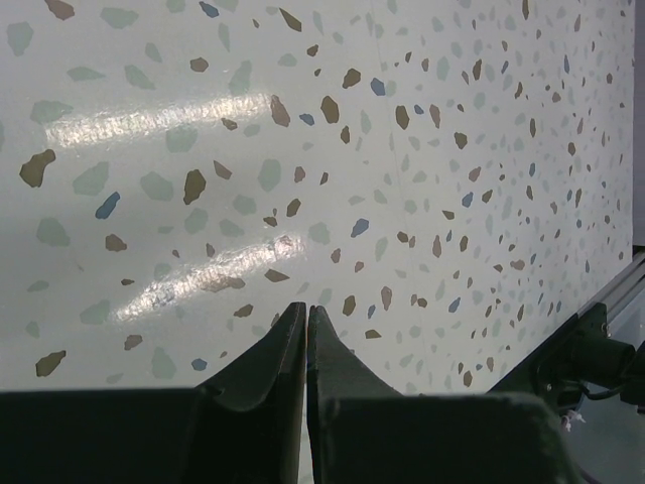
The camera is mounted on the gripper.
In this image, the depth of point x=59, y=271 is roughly 19 cm.
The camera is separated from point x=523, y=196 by 43 cm.
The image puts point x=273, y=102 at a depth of 25 cm.
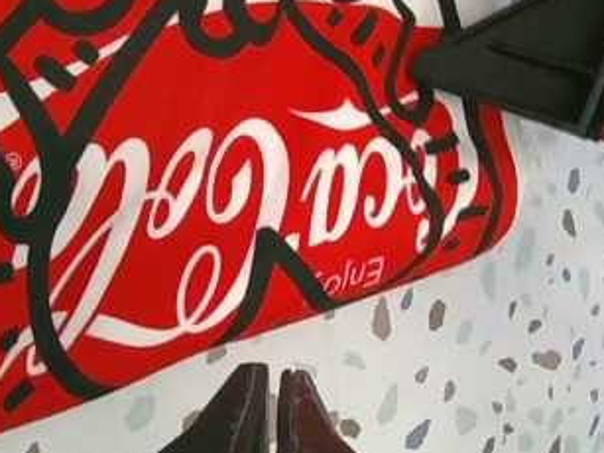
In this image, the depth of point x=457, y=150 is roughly 34 cm.
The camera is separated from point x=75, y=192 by 24 cm.
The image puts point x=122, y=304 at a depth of 25 cm.
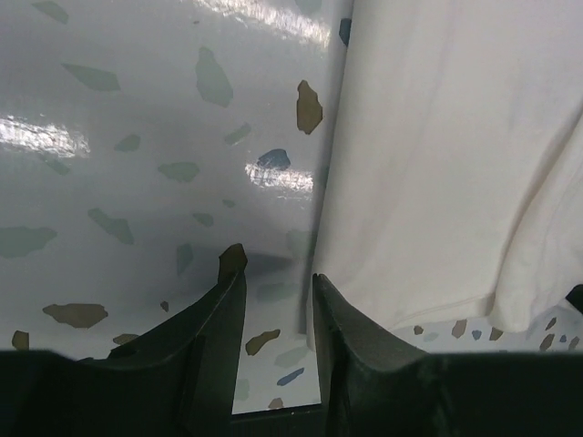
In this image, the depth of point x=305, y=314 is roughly 18 cm.
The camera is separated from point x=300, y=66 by 13 cm.
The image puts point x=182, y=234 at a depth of 14 cm.
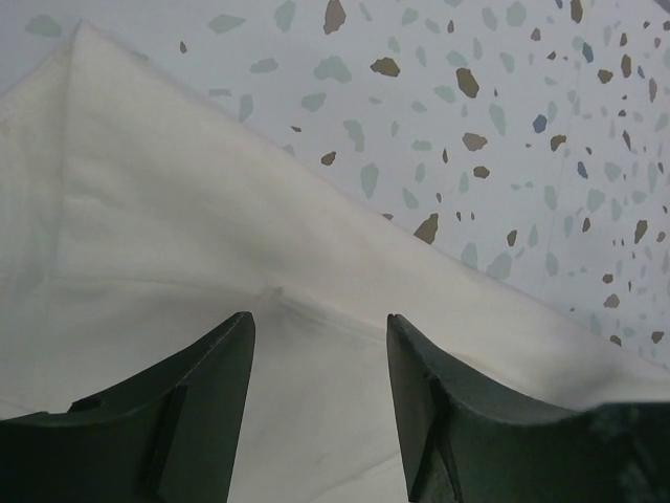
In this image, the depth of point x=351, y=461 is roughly 23 cm.
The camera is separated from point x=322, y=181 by 22 cm.
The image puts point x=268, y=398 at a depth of 21 cm.
